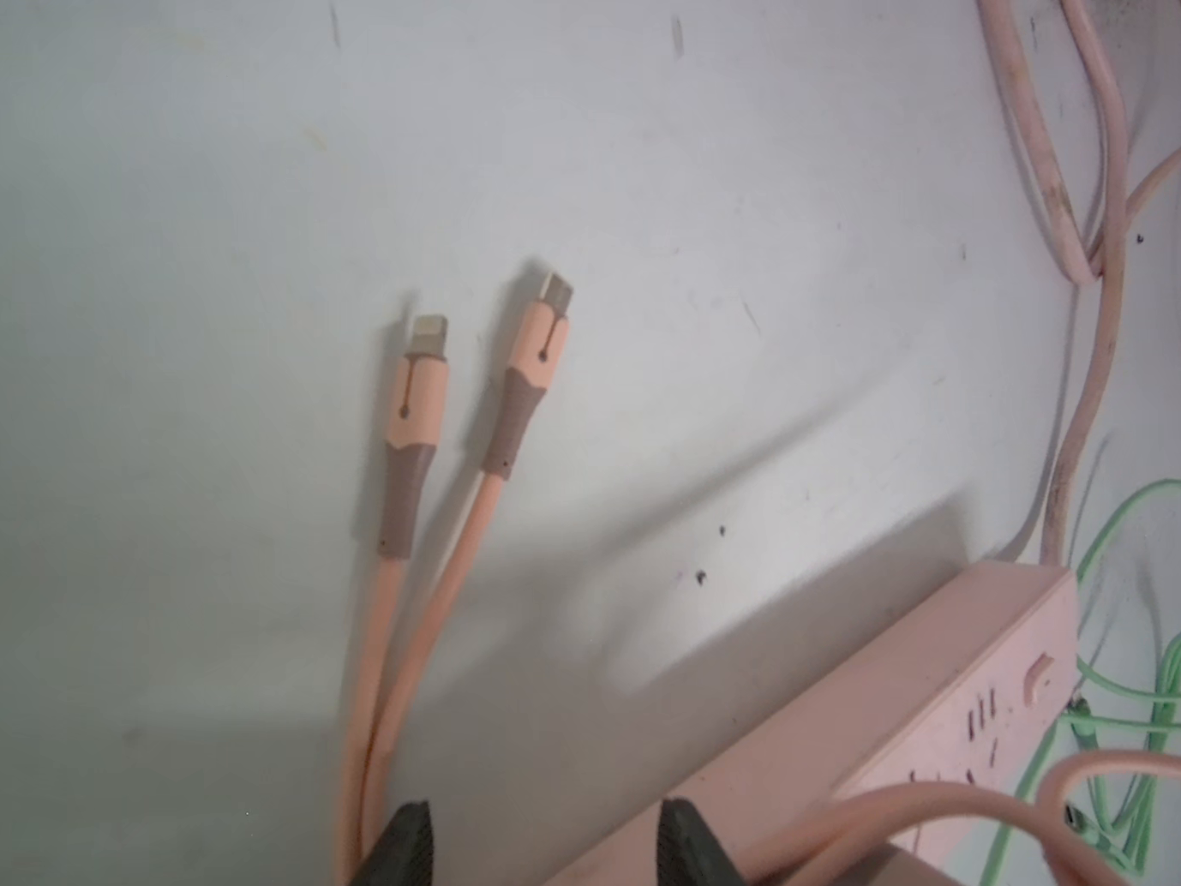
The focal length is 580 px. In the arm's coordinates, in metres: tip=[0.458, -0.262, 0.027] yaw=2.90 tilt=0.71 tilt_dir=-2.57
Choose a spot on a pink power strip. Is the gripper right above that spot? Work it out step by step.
Pink power strip: at (965, 704)
Spot straight below the gripper: (503, 789)
Gap right in the image: about 0.116 m
Gap up in the image: about 0.005 m
Image right, in the arm's axes = (cos(yaw), sin(yaw)) = (cos(2.90), sin(2.90)) = (-0.971, 0.239)
Image up, in the arm's axes = (-sin(yaw), cos(yaw)) = (-0.239, -0.971)
Move = gap right * image right + gap up * image up = 0.116 * (-0.971, 0.239) + 0.005 * (-0.239, -0.971) = (-0.114, 0.023) m
Goal = tip + move = (0.458, -0.262) + (-0.114, 0.023) = (0.344, -0.239) m
Distance to move = sqrt((-0.114)^2 + 0.023^2) = 0.116 m
Lined up (within 0.02 m)? 0.116 >= 0.02, so no
